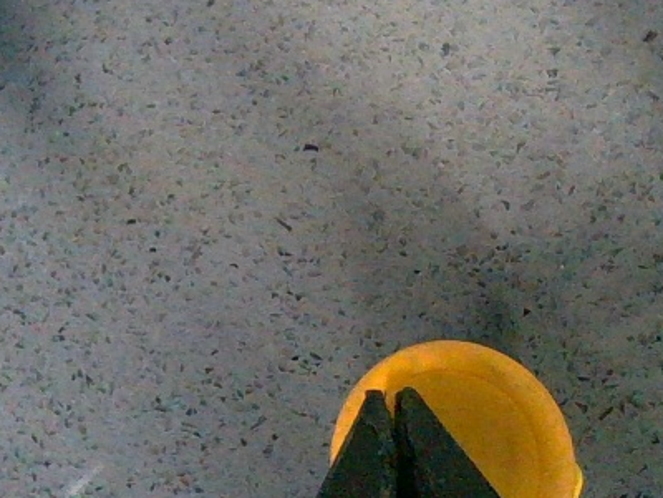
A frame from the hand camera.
depth from camera for point (524, 14)
Give it in inches.
7.9 inches.
is point (9, 14) nearer to camera compared to point (121, 304)
Nope.
What's the depth to point (272, 334)? Give it in inches.
7.4 inches.
